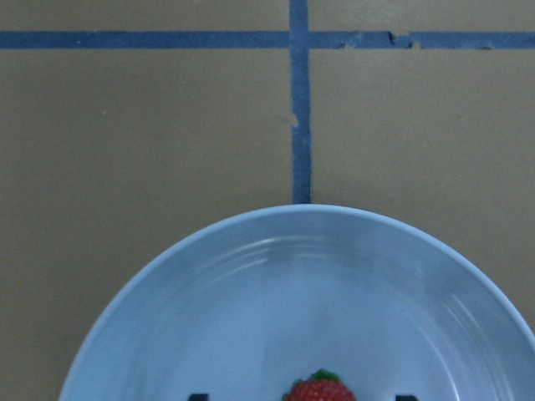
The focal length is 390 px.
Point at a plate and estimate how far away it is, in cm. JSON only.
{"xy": [277, 285], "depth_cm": 17.7}
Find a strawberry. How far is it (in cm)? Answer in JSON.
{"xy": [318, 389], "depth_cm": 16.5}
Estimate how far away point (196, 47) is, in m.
0.199
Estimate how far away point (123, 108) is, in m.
0.193
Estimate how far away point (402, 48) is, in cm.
20.0
